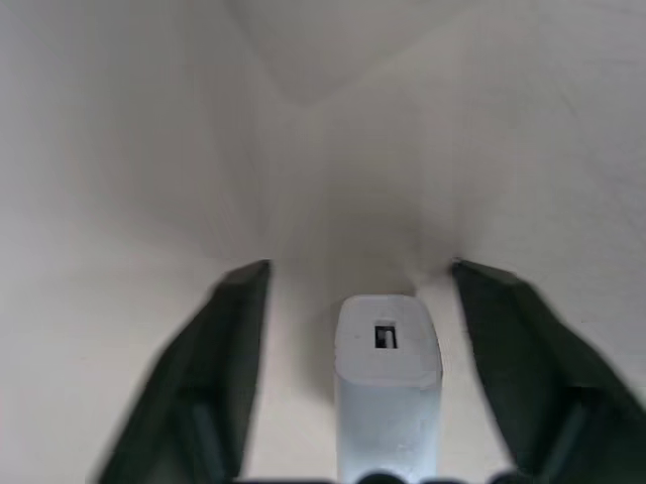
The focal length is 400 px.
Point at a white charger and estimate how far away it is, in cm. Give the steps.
Pixel: (388, 352)
Edges: (335, 389), (441, 389)
Apparent size = 441 - 335 = 106 px
Real size ≈ 2.3 cm
Distance = focal length · real size / apparent size = 400 · 2.3 / 106 = 8.7 cm
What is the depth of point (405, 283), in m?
0.112
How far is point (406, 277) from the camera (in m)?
0.111
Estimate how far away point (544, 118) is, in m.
0.094
